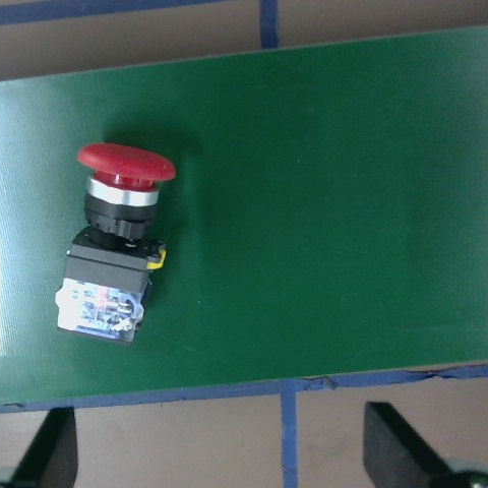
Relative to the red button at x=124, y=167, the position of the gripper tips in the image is lower.
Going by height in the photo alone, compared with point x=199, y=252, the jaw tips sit lower.
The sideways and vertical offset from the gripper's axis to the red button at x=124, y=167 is 3.4 centimeters to the left and 8.6 centimeters up.
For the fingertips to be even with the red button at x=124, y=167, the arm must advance 2.6 centimeters.
